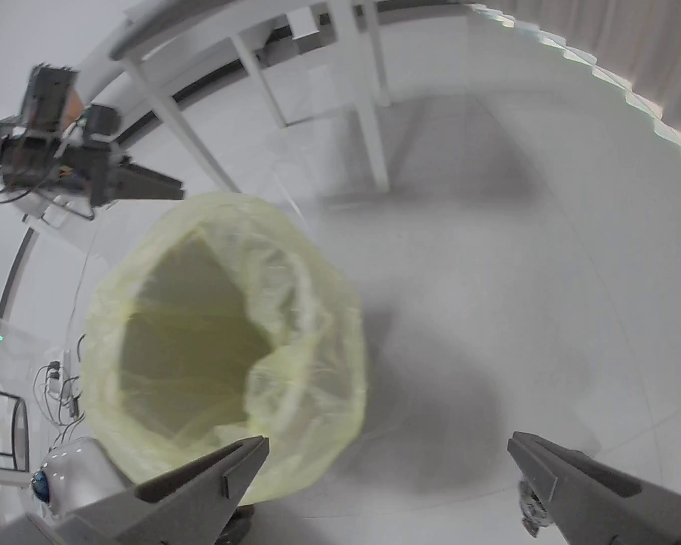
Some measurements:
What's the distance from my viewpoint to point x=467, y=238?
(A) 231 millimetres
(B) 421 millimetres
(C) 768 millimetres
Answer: B
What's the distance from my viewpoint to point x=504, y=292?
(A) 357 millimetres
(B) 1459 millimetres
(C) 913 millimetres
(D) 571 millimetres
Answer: A
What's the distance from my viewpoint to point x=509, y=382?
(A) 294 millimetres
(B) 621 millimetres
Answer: A
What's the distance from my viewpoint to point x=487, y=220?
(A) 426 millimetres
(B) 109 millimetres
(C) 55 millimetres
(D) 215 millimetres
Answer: A
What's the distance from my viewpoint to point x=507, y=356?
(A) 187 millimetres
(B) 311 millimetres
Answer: B
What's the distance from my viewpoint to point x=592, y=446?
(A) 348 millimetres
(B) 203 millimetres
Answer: B
